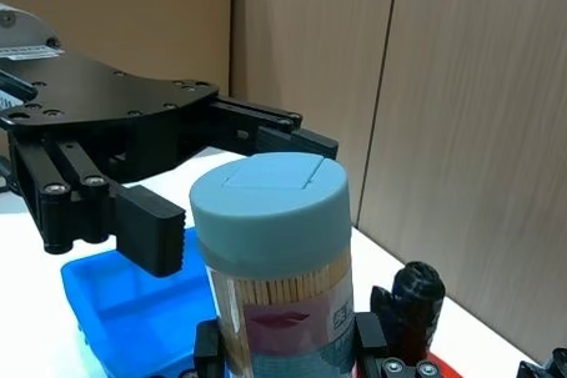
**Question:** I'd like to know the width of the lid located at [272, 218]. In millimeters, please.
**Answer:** 42 mm

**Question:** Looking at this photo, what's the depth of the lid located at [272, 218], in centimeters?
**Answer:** 12.1 cm

